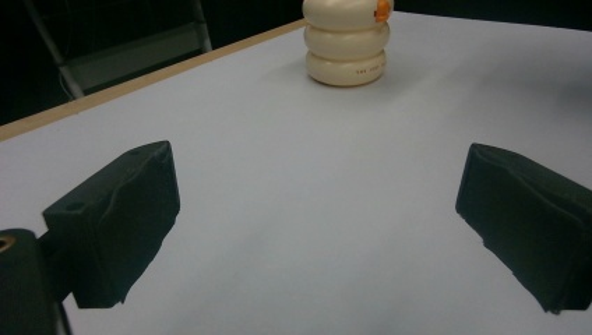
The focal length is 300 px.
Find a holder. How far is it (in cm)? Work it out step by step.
Position in the image: (346, 43)
Opposite edges: (305, 43), (386, 43)
Apparent size = 386 - 305 = 81 px
Real size ≈ 9.5 cm
Distance = focal length × real size / apparent size = 300 × 9.5 / 81 = 35.2 cm
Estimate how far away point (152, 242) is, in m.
0.079
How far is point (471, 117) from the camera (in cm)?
30.6
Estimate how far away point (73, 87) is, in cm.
143.1
